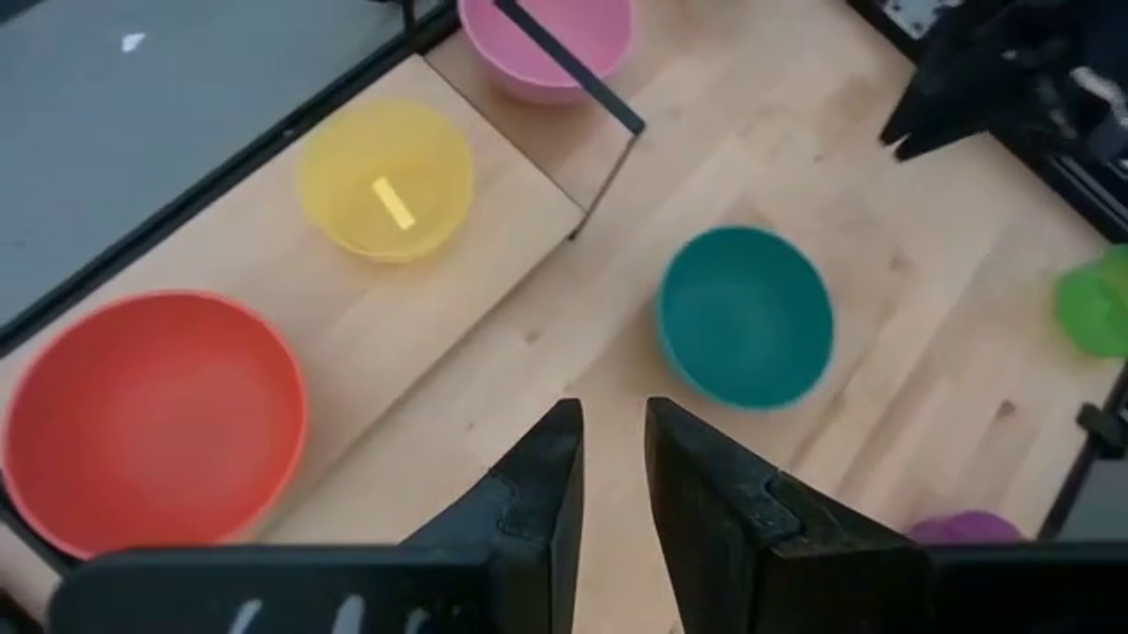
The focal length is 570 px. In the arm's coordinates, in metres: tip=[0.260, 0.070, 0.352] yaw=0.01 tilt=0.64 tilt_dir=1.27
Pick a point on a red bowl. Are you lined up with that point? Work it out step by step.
Red bowl: pixel (152, 423)
Where the gripper would land if lowered straight down: (482, 458)
Offset right in the picture ~ -0.210 m
Offset up in the picture ~ 0.018 m
Picture right, in the arm's axes = (cos(yaw), sin(yaw)) = (cos(0.01), sin(0.01)) = (1.000, 0.010)
Picture up, in the arm's axes = (-sin(yaw), cos(yaw)) = (-0.010, 1.000)
Move = offset right * picture right + offset up * picture up = -0.210 * (1.000, 0.010) + 0.018 * (-0.010, 1.000) = (-0.210, 0.016) m
Goal = tip + move = (0.260, 0.070) + (-0.210, 0.016) = (0.050, 0.086) m
Length of the move = sqrt((-0.210)**2 + 0.016**2) = 0.211 m
Lined up (within 0.02 m)? 0.211 >= 0.02, so no
